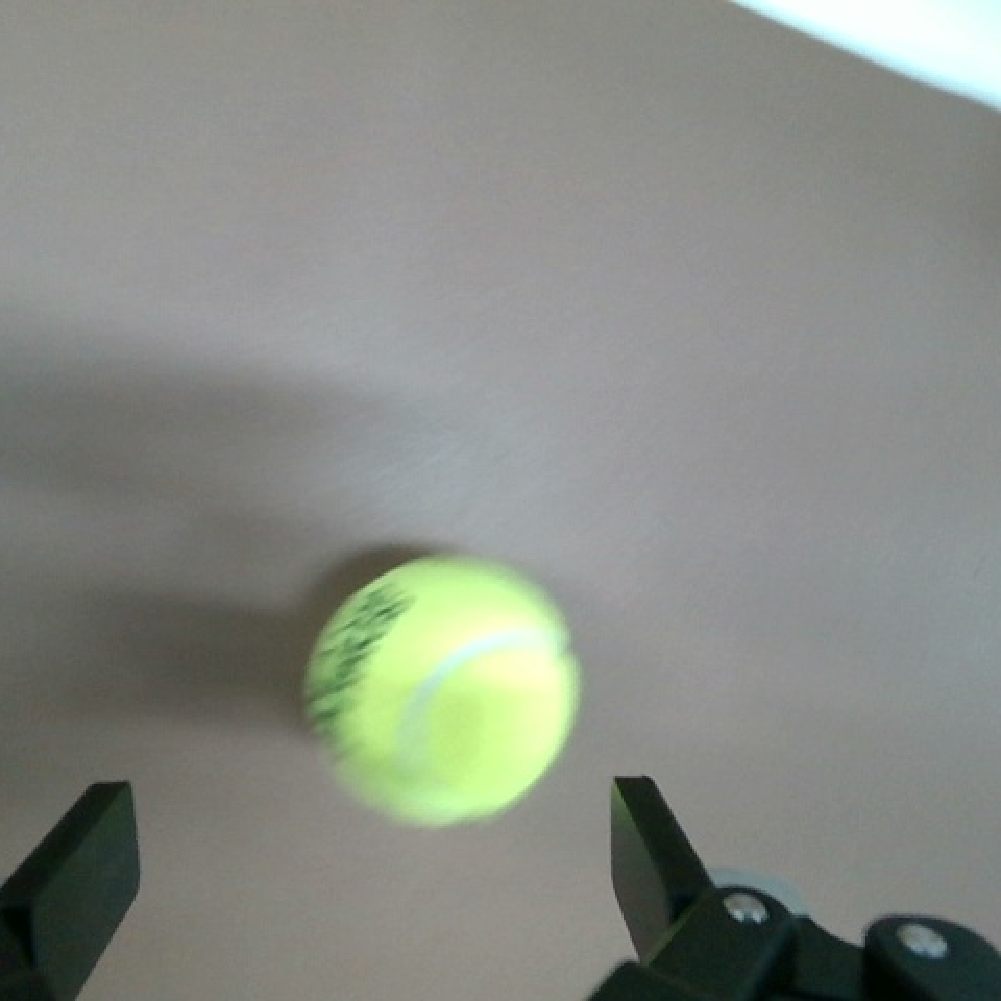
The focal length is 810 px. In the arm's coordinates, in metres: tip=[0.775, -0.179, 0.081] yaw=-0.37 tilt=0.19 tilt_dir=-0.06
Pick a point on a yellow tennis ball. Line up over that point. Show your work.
Yellow tennis ball: pixel (445, 687)
Going straight down, the gripper lands at: (364, 759)
Error right in the image ≈ 0.019 m
Error up in the image ≈ 0.016 m
Image right, in the arm's axes = (cos(yaw), sin(yaw)) = (cos(-0.37), sin(-0.37)) = (0.932, -0.362)
Image up, in the arm's axes = (-sin(yaw), cos(yaw)) = (0.362, 0.932)
Move = error right × image right + error up × image up = 0.019 × (0.932, -0.362) + 0.016 × (0.362, 0.932) = (0.024, 0.008) m
Goal = tip + move = (0.775, -0.179) + (0.024, 0.008) = (0.799, -0.171) m
Distance to move = √(0.024² + 0.008²) = 0.025 m
Lined up already (within 0.02 m)? 0.025 ≥ 0.02, so no
